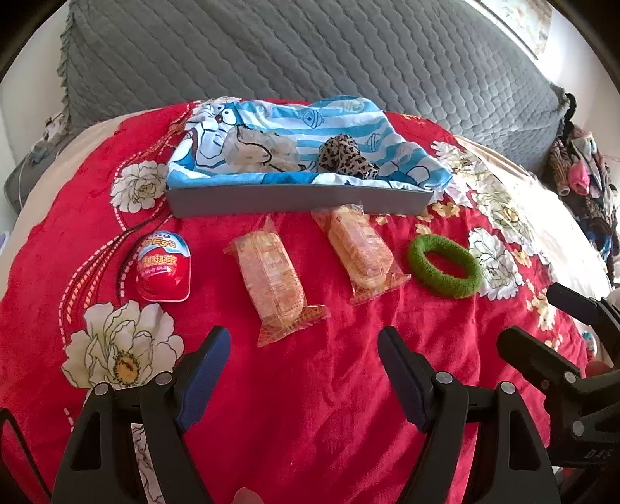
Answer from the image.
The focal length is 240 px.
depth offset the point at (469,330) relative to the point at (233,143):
-4.3 cm.
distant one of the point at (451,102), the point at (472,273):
The point at (451,102).
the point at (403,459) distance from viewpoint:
11.4 cm.
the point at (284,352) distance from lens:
16.3 cm.
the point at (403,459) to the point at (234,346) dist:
15.0 cm.
